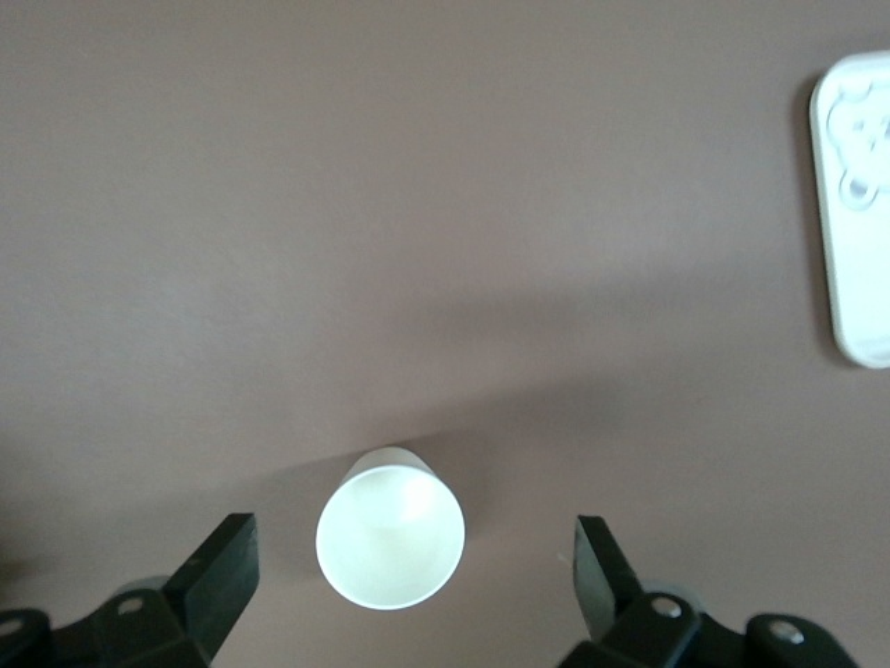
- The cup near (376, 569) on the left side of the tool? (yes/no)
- yes
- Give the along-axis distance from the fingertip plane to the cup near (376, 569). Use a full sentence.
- Ignoring sideways offset, the cup near (376, 569) is ahead of the fingertips along the approach axis by 13.3 cm.
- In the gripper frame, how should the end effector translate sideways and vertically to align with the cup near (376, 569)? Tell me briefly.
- The gripper should go 3.1 cm left and 8.0 cm down.
